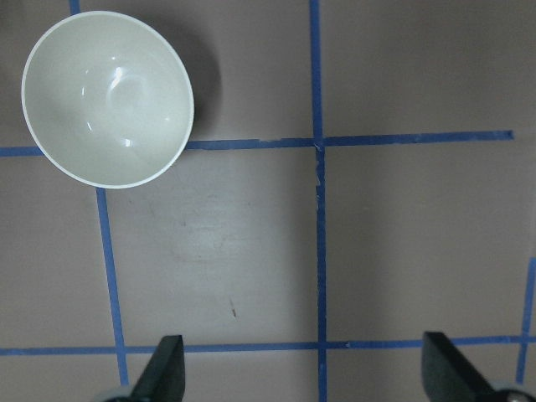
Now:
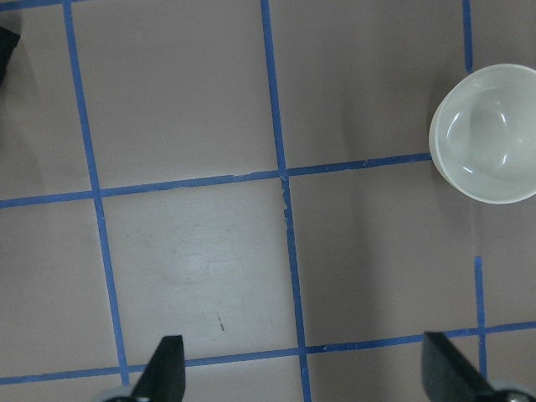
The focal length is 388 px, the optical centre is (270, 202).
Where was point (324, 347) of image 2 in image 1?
[347, 344]
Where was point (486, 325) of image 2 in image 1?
[530, 333]
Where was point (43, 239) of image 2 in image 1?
[31, 199]
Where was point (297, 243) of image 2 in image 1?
[328, 225]
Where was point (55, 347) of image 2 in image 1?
[43, 321]
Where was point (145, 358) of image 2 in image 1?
[145, 340]
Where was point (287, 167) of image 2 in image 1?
[324, 135]
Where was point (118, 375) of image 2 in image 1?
[114, 356]
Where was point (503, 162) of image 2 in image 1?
out of view
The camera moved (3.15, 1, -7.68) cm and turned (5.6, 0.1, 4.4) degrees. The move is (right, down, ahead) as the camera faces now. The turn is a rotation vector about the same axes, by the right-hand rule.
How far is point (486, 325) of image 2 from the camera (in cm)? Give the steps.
Same point in image 1: (530, 333)
Lens distortion: small
Corrected for the turn = (530, 333) rotated by (-5.6, -0.1, -4.4) degrees = (550, 355)
Shift in x = 550 - 486 = 64 px
Pixels from centre = 550 - 270 = 280 px
Depth = (focal length · move right - pixels from centre · move ahead) / shift = (388 · 3.15 - 280 · (-7.68)) / 64 = (1222.2 - (-2150.4)) / 64 = 3372.6 / 64 = 52.7 cm
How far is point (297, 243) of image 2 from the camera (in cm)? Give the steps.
Same point in image 1: (328, 225)
Lens distortion: small
Corrected for the turn = (328, 225) rotated by (-5.6, -0.1, -4.4) degrees = (331, 259)
Shift in x = 331 - 297 = 34 px
Pixels from centre = 331 - 270 = 61 px
Depth = (focal length · move right - pixels from centre · move ahead) / shift = (388 · 3.15 - 61 · (-7.68)) / 34 = (1222.2 - (-468.48)) / 34 = 1690.68 / 34 = 49.7 cm
